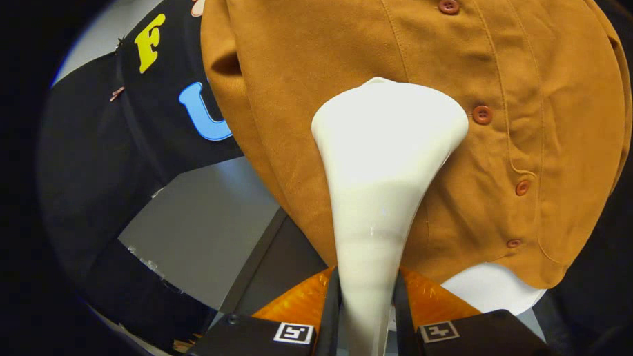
**Determine the distance from the brown shirt at pixel [348, 21] to the white garment steamer at pixel [380, 180]. Reply in plain English.**
Around 134 millimetres.

**Tell me how far into the scene the brown shirt at pixel [348, 21] sits, measured from the camera. Reply in plain English.**
It's about 127 millimetres away.

**For this image, determine the depth of point [518, 186]. Reply in plain English.**
I'd estimate 135 millimetres.

**Based on this photo, what's the distance between point [223, 264] and point [290, 328]? Reply in plain English.**
That's roughly 143 millimetres.

**Is it the case that point [514, 76] is closer to the camera than point [223, 264]? Reply YES or NO.**
YES

**Give me the range from the camera to the white garment steamer at pixel [380, 180]. Reply in plain English.**
Its depth is about 125 millimetres.

**how far away is point [203, 297] from point [271, 87]
Reply in plain English.**
Approximately 210 millimetres.

